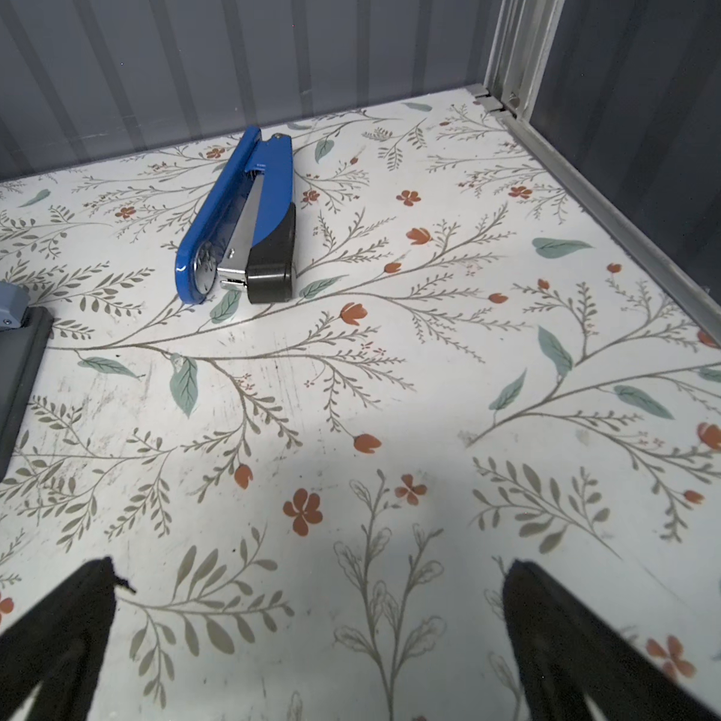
What lateral offset do the fingertips have to make up to be aligned with the blue stapler seen at 237,249?
[a] 2 inches to the right [b] 2 inches to the left
b
Question for the scene: gripper goes 12 inches ahead in its facing direction — is the blue stapler seen at 237,249 still beyond it?
[a] No [b] Yes
a
